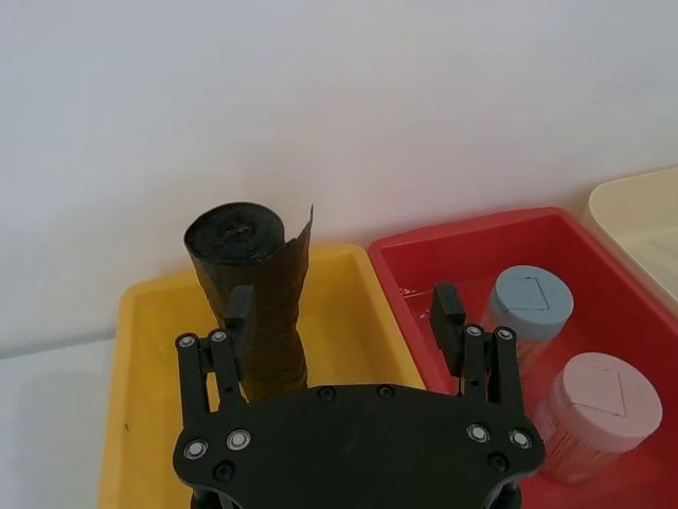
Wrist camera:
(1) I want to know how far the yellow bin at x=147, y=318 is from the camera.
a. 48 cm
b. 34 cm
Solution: b. 34 cm
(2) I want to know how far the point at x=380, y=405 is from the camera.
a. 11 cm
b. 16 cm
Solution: a. 11 cm
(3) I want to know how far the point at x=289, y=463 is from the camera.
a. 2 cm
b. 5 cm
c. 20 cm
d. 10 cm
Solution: d. 10 cm
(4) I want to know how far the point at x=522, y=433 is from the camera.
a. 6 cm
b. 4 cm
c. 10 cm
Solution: c. 10 cm
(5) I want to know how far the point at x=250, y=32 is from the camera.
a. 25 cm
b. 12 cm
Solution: a. 25 cm
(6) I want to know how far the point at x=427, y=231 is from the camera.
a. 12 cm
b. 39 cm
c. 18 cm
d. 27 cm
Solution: b. 39 cm
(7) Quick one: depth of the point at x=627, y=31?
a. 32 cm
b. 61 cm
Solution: a. 32 cm
